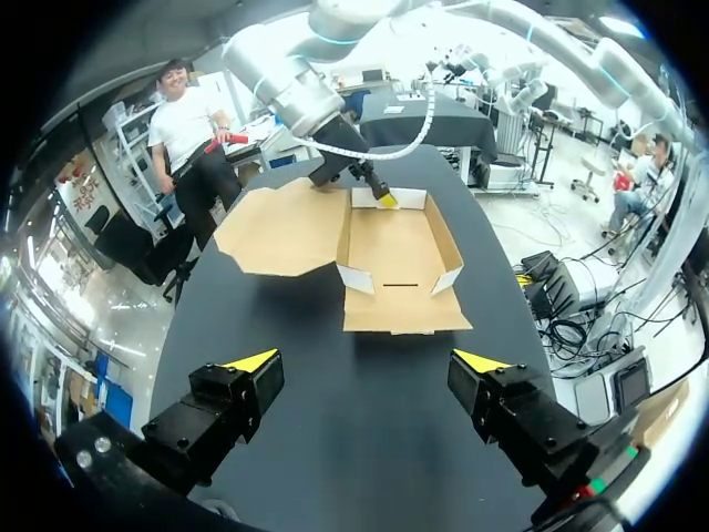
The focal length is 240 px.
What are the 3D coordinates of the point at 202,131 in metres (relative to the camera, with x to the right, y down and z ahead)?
(-0.946, -0.829, 0.910)

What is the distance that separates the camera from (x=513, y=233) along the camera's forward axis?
1375mm

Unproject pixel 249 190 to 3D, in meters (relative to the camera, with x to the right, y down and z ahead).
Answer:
(-0.400, -0.292, 0.701)

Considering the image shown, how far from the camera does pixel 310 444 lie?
23.0 centimetres

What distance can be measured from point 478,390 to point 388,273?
23.5 cm

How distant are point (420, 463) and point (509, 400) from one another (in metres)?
0.226

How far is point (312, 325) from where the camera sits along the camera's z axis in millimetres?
342

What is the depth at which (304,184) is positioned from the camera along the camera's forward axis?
0.402 meters

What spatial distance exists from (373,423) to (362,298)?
15.7 cm

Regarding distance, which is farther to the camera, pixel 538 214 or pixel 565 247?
pixel 538 214

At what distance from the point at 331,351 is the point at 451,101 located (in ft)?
5.764

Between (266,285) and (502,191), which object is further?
(502,191)

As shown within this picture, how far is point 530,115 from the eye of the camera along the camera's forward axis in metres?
1.206

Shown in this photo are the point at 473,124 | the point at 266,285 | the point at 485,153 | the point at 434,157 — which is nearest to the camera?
the point at 266,285

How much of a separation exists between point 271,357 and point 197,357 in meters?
0.368

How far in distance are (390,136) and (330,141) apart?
0.926 m

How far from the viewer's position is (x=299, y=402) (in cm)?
26.9

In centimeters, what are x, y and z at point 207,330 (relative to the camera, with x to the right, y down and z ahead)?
(-30.2, 10.8, 36.3)

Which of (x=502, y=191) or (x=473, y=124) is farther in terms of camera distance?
(x=502, y=191)

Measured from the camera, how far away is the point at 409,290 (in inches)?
11.21

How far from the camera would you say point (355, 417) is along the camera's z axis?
250 millimetres

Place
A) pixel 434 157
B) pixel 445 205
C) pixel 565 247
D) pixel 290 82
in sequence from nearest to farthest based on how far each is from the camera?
pixel 290 82
pixel 445 205
pixel 434 157
pixel 565 247

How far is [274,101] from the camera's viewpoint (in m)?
0.255
